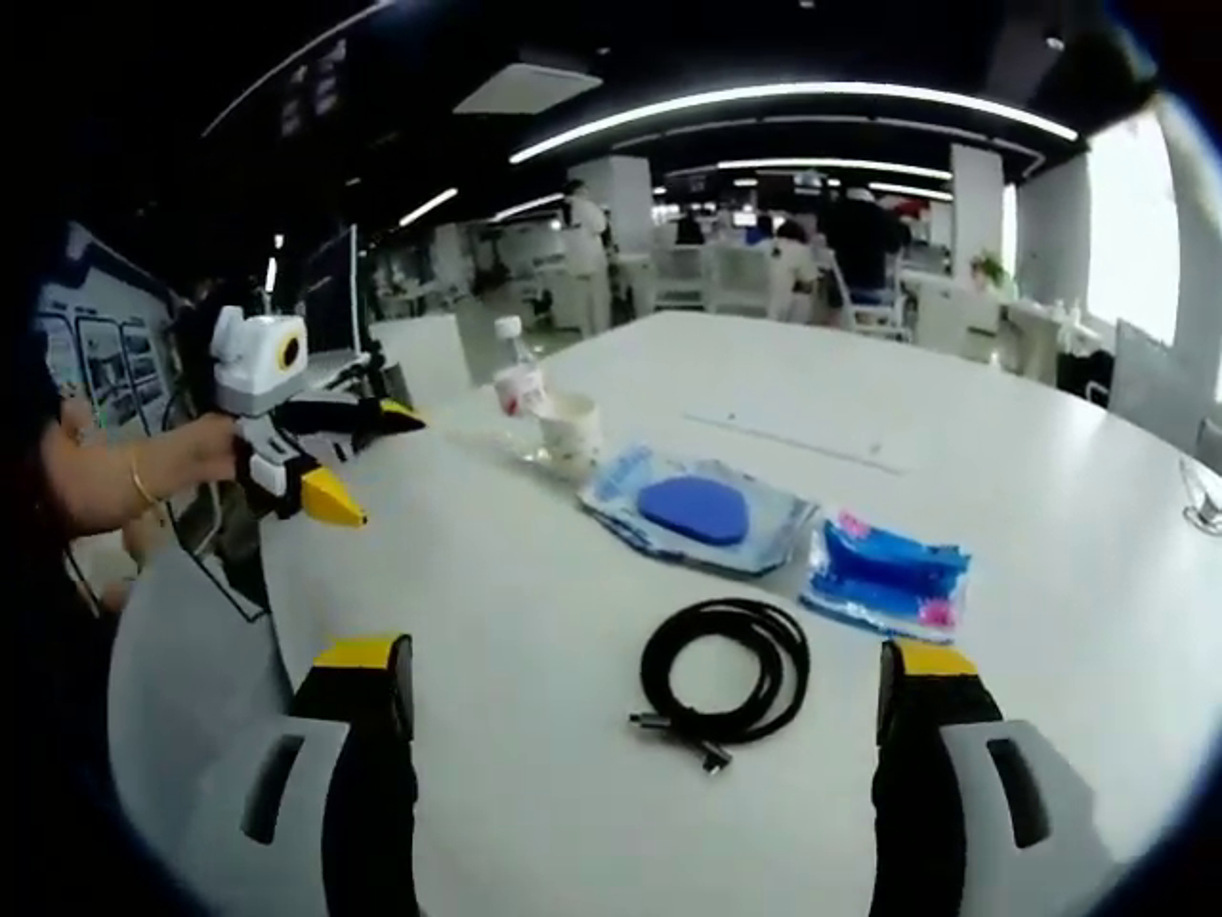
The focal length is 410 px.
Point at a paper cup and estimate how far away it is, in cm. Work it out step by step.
Pixel: (569, 421)
Edges: (544, 440), (600, 429)
Apparent size = √((600 − 544)² + (440 − 429)²) = 57 px
Actual size ≈ 6.0 cm
Distance from the camera = focal length × actual size / apparent size = 410 × 6.0 / 57 = 43.2 cm
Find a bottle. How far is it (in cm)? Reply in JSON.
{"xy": [520, 381], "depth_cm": 44.1}
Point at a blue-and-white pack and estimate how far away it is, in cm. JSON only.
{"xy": [694, 497], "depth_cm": 37.9}
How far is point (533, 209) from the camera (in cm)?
493.4
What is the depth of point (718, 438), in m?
0.493
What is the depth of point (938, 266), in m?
3.720
